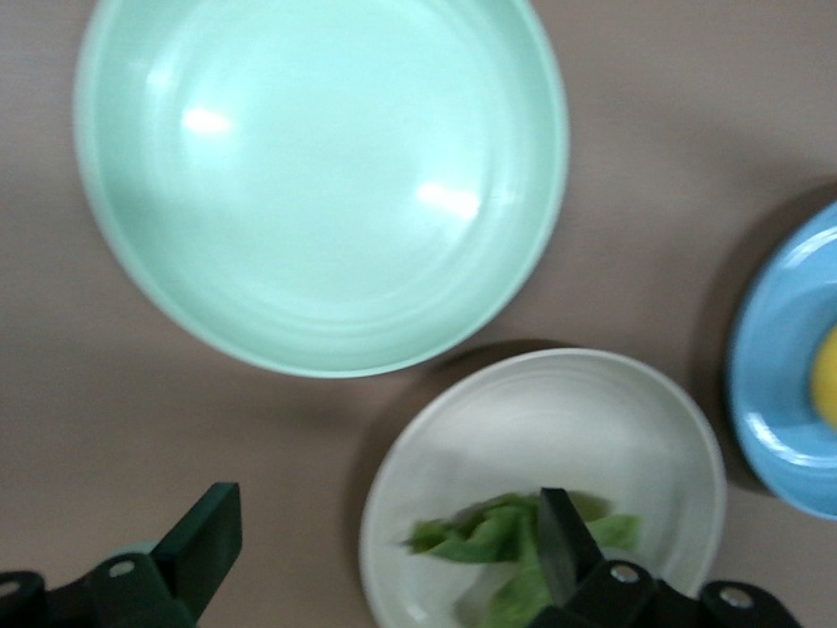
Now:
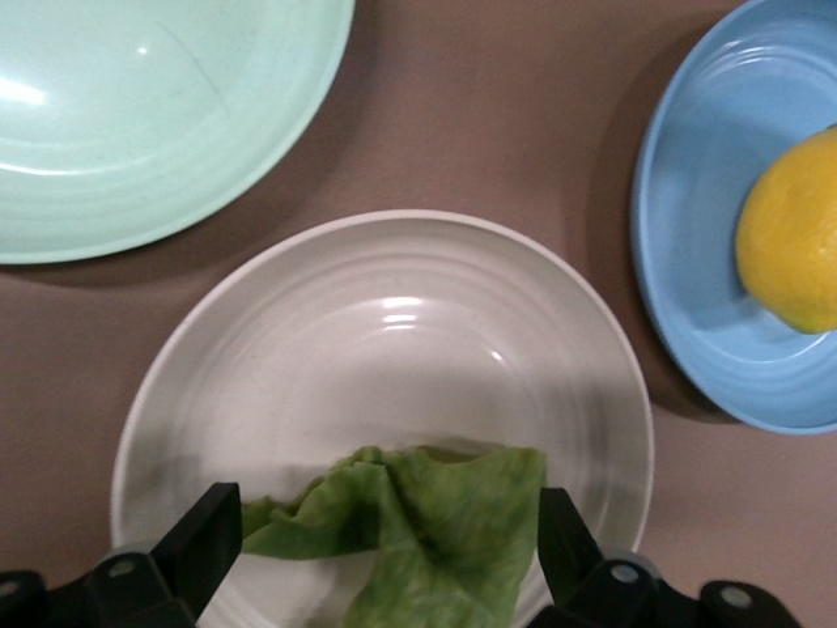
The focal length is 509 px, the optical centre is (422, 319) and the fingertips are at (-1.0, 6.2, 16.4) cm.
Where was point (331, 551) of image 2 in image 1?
[483, 560]
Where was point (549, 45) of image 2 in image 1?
[688, 205]
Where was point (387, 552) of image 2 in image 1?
[524, 571]
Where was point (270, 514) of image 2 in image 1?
[446, 534]
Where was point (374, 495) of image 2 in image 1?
[519, 531]
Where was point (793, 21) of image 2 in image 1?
out of view
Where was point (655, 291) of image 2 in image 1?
[740, 393]
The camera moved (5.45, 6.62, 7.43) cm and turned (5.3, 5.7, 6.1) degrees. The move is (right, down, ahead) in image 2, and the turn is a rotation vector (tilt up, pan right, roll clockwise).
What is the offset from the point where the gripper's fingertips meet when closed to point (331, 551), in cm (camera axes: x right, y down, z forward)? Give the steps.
Same point in image 1: (483, 560)
Lens distortion: small
Corrected for the turn = (483, 560) rotated by (-5.3, -5.7, -6.1) degrees = (463, 612)
Disparity in x = 463 - 331 = 132 px
Pixels from centre = 463 - 422 = 41 px
Depth = (focal length * move right - pixels from centre * move ahead) / disparity = (509 * 5.45 - 41 * 7.43) / 132 = (2774.05 - 304.63) / 132 = 2469.42 / 132 = 18.7 cm
Right of the camera = (x - centre x) * depth / focal length = (331 - 422) * 18.7 / 509 = -3.3 cm
Down from the camera = (y - centre y) * depth / focal length = (551 - 319) * 18.7 / 509 = 8.5 cm
From the fingertips = (right, down, depth) - fingertips = (-3.3, 8.5, 18.7) - (-1.0, 6.2, 16.4) = (-2.3, 2.3, 2.3) cm
Between the fingers? no
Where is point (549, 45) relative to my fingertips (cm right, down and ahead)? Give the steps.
Same point in image 1: (688, 205)
Lens distortion: small
Corrected for the turn = (688, 205) rotated by (-5.3, -5.7, -6.1) degrees = (612, 234)
Disparity in y = 234 - 45 = 189 px
Pixels from centre = 234 - 319 = -85 px
Depth = (focal length * move down - pixels from centre * move ahead) / disparity = (509 * 6.62 - (-85) * 7.43) / 189 = (3369.58 - (-631.55)) / 189 = 4001.13 / 189 = 21.2 cm
Right of the camera: about 5.4 cm
Down from the camera: about -11.6 cm
From the fingertips = (right, down, depth) - fingertips = (5.4, -11.6, 21.2) - (-1.0, 6.2, 16.4) = (6.4, -17.8, 4.8) cm
Between the fingers? no
